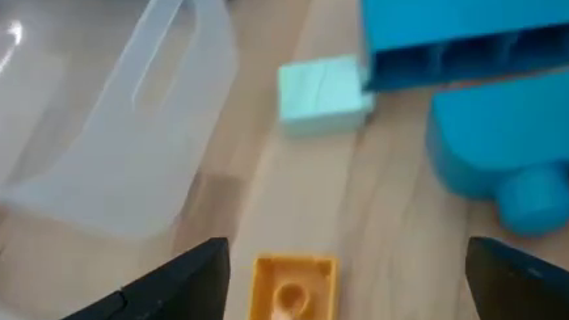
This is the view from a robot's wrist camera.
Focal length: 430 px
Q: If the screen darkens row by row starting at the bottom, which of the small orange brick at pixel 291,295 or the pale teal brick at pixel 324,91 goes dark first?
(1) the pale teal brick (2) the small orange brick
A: 2
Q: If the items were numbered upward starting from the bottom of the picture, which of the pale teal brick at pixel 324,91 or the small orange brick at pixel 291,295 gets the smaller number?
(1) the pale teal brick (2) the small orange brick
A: 2
